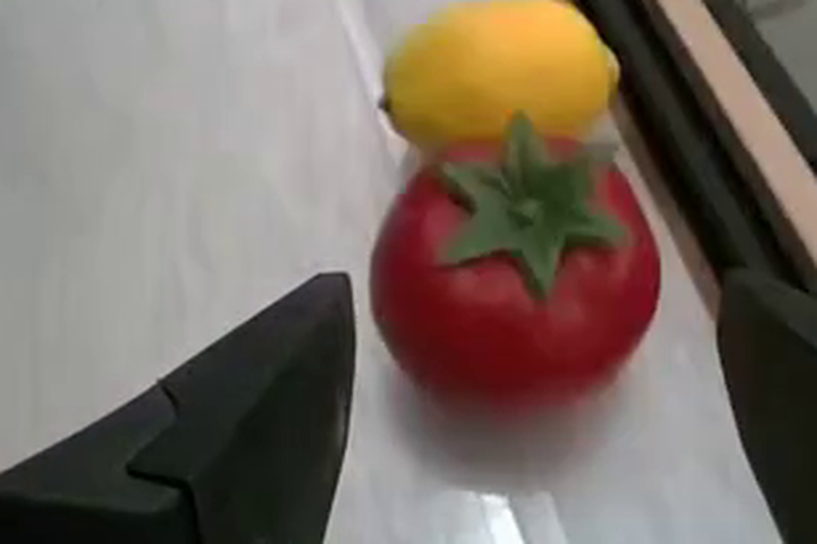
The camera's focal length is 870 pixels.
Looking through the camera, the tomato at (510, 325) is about 185 millimeters away.
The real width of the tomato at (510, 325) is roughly 65 millimeters.
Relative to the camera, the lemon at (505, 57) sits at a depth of 239 millimeters.
